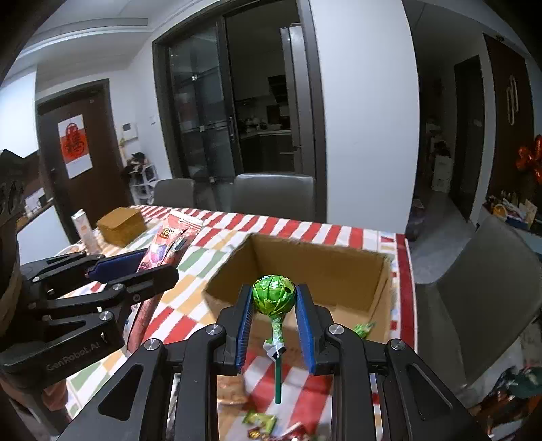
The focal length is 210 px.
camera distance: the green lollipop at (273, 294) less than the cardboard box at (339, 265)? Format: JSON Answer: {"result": true}
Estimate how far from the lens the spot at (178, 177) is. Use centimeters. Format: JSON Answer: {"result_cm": 199.2}
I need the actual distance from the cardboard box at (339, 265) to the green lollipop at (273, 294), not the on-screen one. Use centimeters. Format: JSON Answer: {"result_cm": 22.9}
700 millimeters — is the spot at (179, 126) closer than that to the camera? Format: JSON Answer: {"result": false}
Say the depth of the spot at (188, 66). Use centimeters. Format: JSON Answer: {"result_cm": 131.2}
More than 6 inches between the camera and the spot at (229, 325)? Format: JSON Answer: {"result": false}
